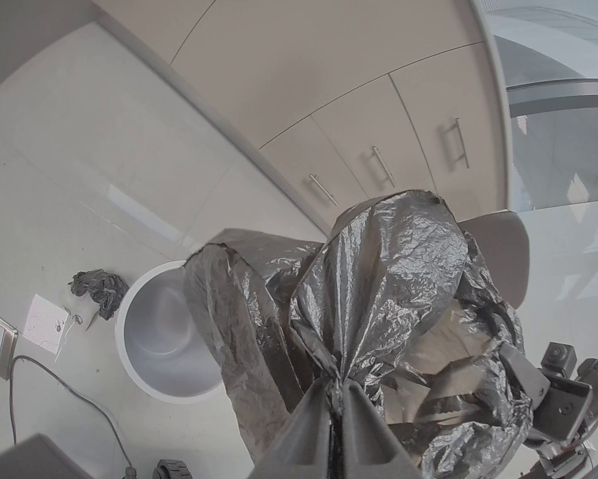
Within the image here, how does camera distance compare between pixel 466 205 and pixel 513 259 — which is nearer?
pixel 513 259

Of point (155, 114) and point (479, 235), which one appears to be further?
point (155, 114)

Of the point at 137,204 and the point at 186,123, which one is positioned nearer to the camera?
the point at 137,204

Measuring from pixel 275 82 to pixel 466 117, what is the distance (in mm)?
472

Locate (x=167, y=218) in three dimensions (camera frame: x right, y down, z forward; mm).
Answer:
(-356, -63, 552)

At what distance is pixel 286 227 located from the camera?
885 millimetres

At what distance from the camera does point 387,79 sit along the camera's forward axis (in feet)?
1.331

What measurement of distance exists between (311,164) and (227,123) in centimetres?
30.8

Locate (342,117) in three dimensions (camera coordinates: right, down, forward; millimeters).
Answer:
(104, -320, 522)

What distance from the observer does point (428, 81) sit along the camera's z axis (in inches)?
14.68

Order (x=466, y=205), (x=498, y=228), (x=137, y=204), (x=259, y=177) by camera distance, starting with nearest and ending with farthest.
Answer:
(x=498, y=228) < (x=137, y=204) < (x=466, y=205) < (x=259, y=177)

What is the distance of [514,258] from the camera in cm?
39.5

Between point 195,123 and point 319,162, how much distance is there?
0.431m

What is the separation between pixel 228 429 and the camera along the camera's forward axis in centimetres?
49.6

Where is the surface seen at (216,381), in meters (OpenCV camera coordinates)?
(-0.154, 0.243, 0.324)

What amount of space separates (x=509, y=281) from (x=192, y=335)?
894mm

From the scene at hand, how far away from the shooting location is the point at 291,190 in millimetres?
871

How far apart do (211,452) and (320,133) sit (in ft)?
3.208

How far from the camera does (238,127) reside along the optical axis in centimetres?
63.2

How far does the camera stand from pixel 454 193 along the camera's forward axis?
22.54 inches

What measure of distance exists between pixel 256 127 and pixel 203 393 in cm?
66.6

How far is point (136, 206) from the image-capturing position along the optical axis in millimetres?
494

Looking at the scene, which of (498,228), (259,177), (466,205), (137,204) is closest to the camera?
(498,228)
